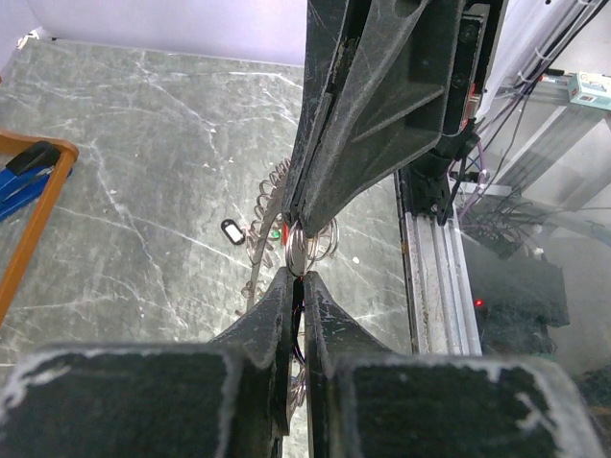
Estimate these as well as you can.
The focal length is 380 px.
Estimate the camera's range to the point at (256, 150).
647 mm.
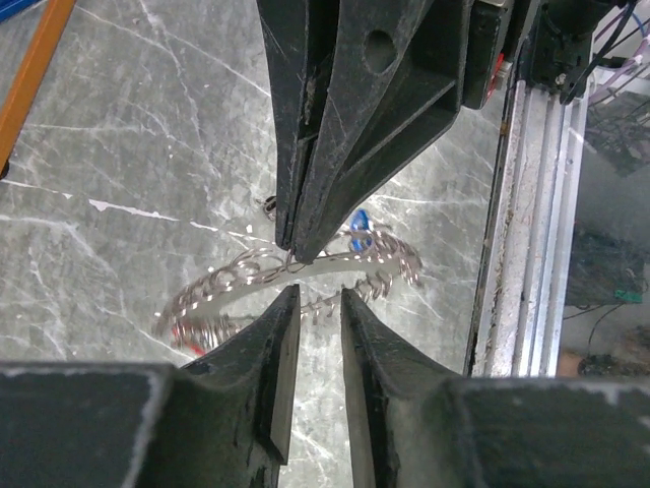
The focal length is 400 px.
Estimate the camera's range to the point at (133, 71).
458 mm.
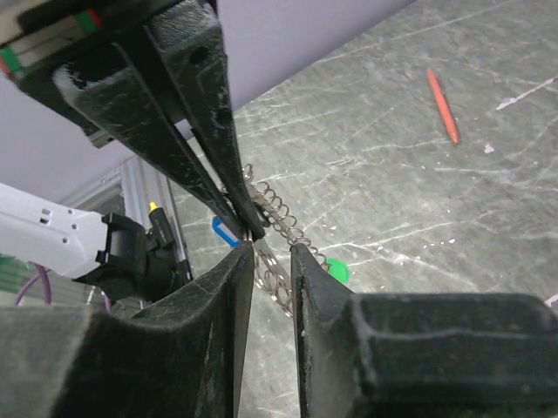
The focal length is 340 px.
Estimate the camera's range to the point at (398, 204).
445 mm.
